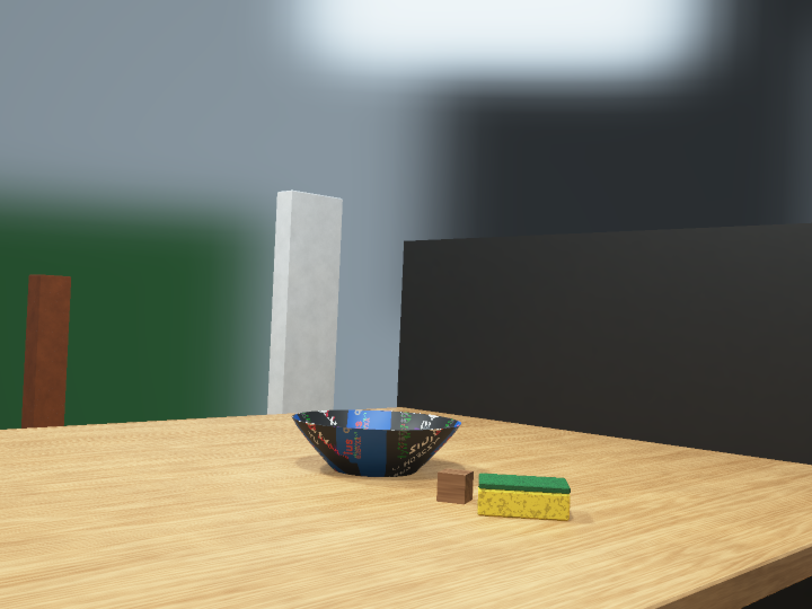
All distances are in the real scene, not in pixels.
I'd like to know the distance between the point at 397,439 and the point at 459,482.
12 cm

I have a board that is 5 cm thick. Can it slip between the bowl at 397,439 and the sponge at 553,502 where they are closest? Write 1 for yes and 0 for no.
1

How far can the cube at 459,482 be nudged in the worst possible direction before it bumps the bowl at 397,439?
7 cm

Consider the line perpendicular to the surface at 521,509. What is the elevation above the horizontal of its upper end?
0°

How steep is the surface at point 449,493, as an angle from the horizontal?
90°

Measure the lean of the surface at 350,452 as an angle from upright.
42°

